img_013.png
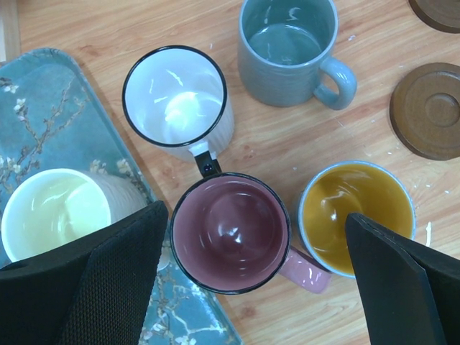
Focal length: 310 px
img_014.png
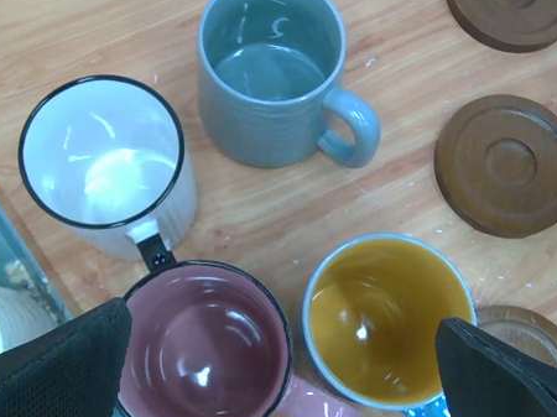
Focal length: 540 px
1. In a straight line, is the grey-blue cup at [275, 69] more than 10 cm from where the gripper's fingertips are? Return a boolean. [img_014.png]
True
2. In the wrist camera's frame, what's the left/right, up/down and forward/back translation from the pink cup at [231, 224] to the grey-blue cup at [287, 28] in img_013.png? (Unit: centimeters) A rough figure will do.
right 6; up 22; forward 3
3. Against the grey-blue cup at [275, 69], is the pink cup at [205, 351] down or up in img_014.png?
down
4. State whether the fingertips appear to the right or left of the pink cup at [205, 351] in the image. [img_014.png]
right
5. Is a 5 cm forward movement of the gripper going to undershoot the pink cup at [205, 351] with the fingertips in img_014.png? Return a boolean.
True
